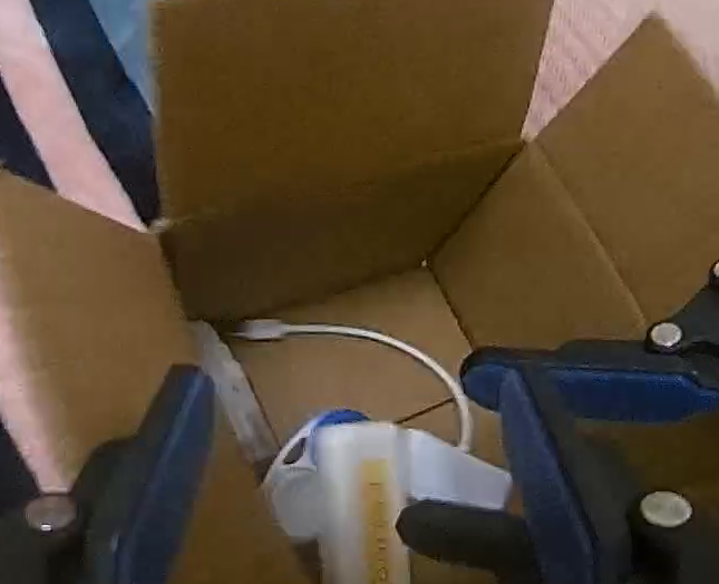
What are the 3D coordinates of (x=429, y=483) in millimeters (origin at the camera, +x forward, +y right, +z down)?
(235, 24, 68)

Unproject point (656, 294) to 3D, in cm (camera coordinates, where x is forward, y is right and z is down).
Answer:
(21.1, 9.8, 0.3)

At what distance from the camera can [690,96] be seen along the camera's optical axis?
0.182 metres

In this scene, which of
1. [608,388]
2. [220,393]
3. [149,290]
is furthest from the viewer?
[220,393]

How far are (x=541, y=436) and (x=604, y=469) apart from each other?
1.3 centimetres

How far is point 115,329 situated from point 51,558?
7.8cm

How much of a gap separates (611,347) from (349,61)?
100 mm

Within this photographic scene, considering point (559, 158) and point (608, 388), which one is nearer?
point (608, 388)

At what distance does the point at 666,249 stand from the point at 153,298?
0.510 ft

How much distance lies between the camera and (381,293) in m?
0.313

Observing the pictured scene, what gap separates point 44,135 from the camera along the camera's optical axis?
11.69 inches

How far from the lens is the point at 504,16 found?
19.1cm

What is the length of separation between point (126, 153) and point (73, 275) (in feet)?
0.616

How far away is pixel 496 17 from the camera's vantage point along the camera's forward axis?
0.191 metres

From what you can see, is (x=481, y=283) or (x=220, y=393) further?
(x=481, y=283)

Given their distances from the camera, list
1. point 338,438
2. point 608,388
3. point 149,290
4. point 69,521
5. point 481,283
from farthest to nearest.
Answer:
point 481,283
point 338,438
point 149,290
point 608,388
point 69,521

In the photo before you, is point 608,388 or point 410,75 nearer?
point 608,388

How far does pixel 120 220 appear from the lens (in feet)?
0.965

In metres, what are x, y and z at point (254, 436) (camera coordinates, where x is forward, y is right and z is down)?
(0.258, -0.040, 0.056)

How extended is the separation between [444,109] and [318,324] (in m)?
0.120

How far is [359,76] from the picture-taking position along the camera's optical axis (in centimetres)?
18.3

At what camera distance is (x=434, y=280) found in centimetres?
32.2

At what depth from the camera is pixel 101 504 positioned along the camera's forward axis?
0.086m
